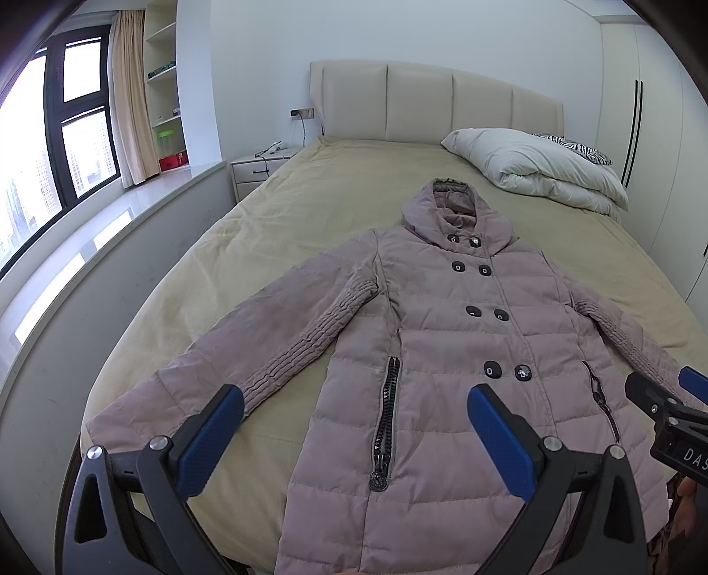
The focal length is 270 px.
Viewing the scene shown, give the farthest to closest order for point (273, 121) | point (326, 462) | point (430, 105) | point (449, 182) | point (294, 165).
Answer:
point (273, 121), point (430, 105), point (294, 165), point (449, 182), point (326, 462)

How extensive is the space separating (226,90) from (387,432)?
7.157 feet

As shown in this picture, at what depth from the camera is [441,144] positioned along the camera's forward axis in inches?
60.13

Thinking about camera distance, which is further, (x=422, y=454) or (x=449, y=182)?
(x=449, y=182)

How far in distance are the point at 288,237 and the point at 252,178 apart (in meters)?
1.440

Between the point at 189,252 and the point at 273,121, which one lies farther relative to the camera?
the point at 273,121

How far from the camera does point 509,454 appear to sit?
0.074 m

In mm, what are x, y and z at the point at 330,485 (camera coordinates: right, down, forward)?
(-22, 163, 208)

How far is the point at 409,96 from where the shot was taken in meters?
1.369

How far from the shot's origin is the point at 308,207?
694mm

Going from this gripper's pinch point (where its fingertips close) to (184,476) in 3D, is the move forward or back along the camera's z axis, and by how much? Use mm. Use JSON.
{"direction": "back", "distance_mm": 70}

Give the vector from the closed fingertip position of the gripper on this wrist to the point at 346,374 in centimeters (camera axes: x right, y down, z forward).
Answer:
(-0.8, 4.4, 17.1)

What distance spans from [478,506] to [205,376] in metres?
0.328

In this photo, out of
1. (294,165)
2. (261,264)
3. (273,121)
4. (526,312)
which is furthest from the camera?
(273,121)

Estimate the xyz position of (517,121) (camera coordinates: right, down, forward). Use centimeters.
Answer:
(113.9, -128.7, 131.6)

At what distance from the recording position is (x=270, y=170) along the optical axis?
1609 millimetres

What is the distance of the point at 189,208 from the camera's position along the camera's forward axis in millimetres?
1329

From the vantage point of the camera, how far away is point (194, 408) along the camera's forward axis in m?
0.261

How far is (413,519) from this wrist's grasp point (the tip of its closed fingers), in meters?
0.167

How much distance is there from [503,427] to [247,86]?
229.4cm

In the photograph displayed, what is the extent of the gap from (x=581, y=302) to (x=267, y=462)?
549 mm

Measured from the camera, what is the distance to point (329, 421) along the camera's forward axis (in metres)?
0.260

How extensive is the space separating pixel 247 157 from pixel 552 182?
1904 mm

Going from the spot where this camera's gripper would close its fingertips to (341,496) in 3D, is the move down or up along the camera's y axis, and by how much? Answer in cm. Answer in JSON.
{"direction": "down", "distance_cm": 13.5}

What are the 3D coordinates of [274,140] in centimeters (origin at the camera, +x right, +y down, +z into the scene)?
(-62.1, -129.2, 177.2)

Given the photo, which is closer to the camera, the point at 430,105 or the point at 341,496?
the point at 341,496

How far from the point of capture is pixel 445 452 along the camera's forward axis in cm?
22.9
